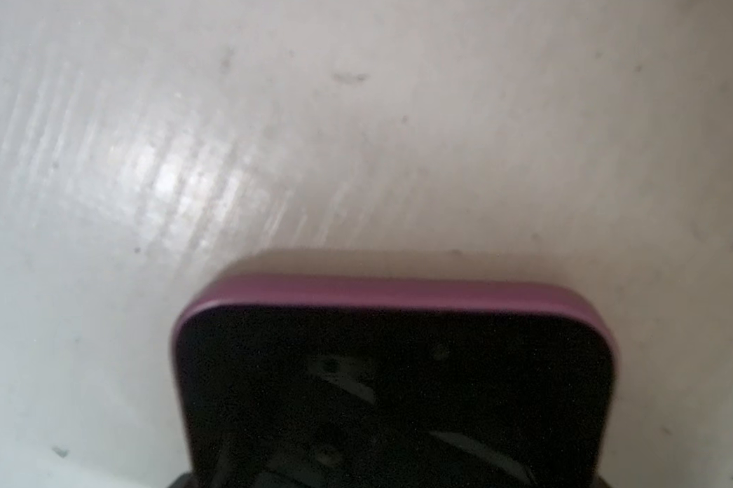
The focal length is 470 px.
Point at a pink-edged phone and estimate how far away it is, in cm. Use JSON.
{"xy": [394, 413], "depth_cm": 7.6}
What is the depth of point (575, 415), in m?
0.076
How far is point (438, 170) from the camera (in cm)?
7.4
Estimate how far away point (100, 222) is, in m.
0.077
